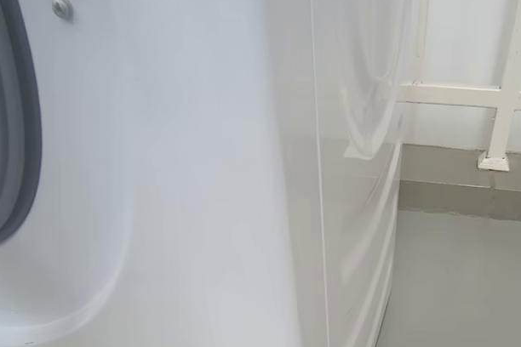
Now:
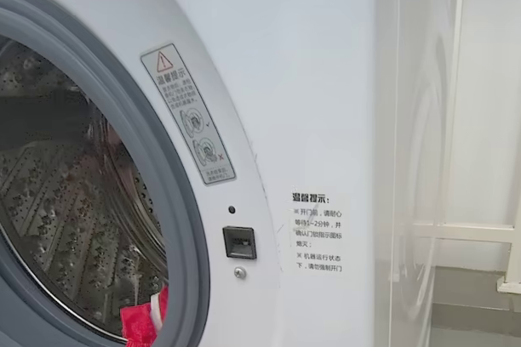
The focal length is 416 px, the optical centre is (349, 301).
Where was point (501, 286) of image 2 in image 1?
[482, 162]
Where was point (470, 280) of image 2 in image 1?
[447, 156]
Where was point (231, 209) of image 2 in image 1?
out of view
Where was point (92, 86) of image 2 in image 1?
out of view
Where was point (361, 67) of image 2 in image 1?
out of view
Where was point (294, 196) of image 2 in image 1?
out of view
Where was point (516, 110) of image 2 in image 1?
out of view
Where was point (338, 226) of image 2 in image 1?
out of view
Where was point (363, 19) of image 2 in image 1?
out of view
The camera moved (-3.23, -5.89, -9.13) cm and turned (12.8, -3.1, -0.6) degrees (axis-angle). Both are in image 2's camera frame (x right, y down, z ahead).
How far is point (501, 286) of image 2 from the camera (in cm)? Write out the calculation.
Match in image 1: (482, 162)
Lens distortion: small
Without the rotation = (482, 162) rotated by (-12.8, 3.1, 0.6) degrees = (501, 260)
Disparity in y = 260 − 286 = -26 px
Pixels from centre = 260 − 301 = -41 px
Depth = (focal length × move down − pixels from centre × move ahead) / disparity = (416 × (-5.89) − (-41) × (-9.13)) / (-26) = (-2450.24 − 374.33) / (-26) = -2824.57 / (-26) = 108.6 cm
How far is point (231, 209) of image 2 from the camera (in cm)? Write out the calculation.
Match in image 1: out of view, so can't triangulate
Depth ≈ 26.3 cm
